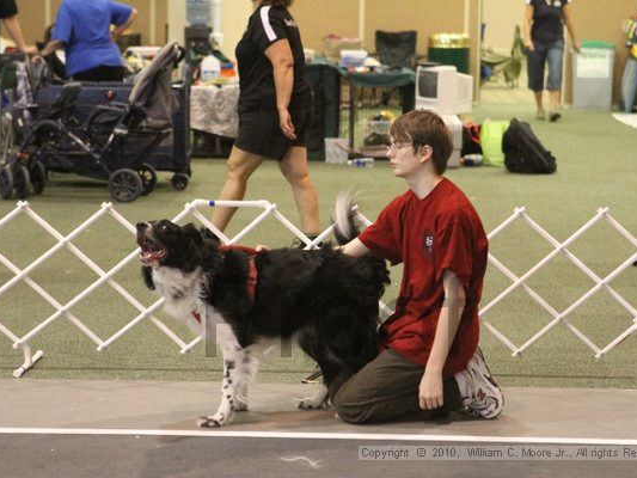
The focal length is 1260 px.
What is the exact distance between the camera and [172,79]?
9.82 metres

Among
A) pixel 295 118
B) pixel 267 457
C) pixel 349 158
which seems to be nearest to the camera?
pixel 267 457

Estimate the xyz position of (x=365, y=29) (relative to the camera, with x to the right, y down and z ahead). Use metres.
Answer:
(0.62, -2.81, 16.90)

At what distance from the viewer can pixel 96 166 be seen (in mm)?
8863

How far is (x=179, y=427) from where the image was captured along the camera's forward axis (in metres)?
3.94

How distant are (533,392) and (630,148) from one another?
26.7 feet

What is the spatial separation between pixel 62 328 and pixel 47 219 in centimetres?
280

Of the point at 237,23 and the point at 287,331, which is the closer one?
the point at 287,331

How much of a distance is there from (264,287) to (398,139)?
63 cm

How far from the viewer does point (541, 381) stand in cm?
456

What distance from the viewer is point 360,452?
3690 millimetres

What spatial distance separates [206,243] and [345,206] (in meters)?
0.55

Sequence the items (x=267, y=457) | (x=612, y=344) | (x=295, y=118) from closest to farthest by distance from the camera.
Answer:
(x=267, y=457)
(x=612, y=344)
(x=295, y=118)

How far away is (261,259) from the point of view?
4.03 meters

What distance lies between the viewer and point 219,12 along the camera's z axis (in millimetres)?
13592

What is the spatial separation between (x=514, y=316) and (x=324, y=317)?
1.71 meters

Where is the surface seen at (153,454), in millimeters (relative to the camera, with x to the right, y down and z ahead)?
(-481, 629, 3684)

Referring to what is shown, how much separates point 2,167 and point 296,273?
537 cm

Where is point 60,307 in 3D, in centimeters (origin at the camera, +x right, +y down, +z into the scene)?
(-100, 27, 491)

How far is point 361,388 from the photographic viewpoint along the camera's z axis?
13.0 feet

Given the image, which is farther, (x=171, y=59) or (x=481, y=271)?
(x=171, y=59)

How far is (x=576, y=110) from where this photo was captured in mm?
16165
